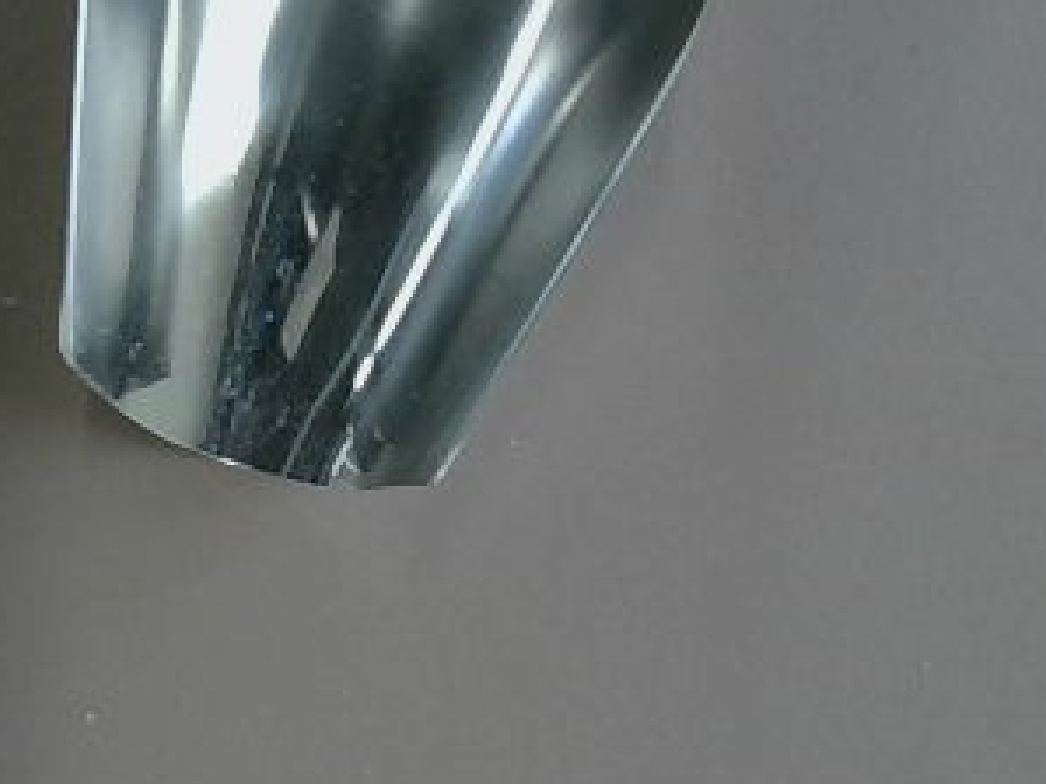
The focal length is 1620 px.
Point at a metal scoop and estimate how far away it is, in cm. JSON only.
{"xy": [390, 99], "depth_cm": 26.9}
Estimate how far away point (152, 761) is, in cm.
31.1
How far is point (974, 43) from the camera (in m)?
0.29
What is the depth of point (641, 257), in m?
0.29
